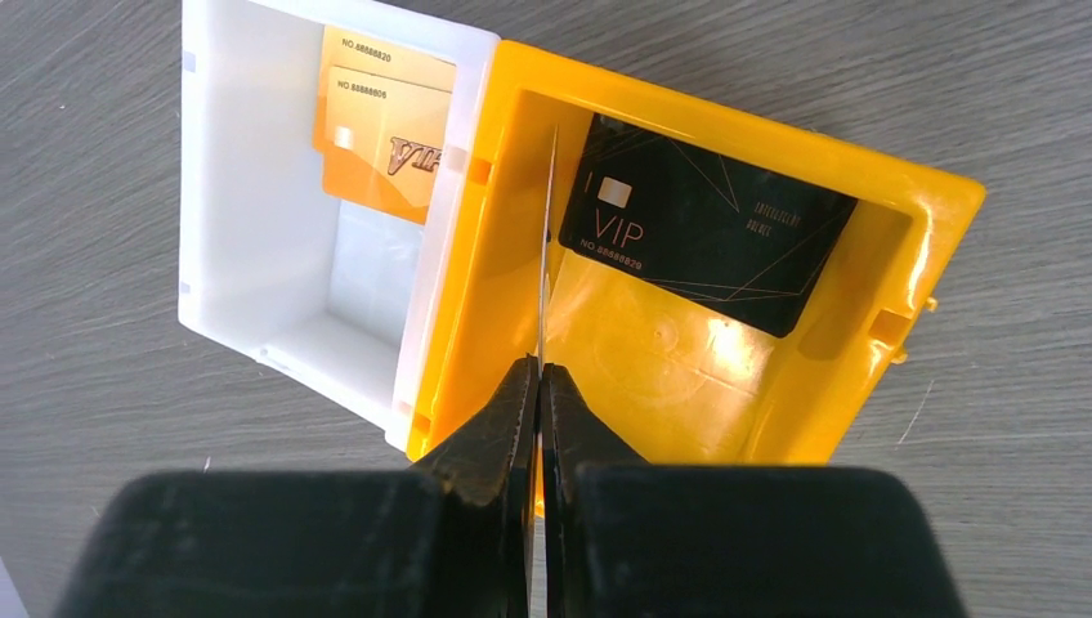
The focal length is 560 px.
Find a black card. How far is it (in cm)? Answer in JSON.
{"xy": [711, 225], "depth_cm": 19.2}
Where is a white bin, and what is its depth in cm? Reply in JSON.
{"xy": [312, 273], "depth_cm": 28.2}
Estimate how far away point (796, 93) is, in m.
0.191
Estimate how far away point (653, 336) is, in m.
0.232
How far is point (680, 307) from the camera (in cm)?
22.4
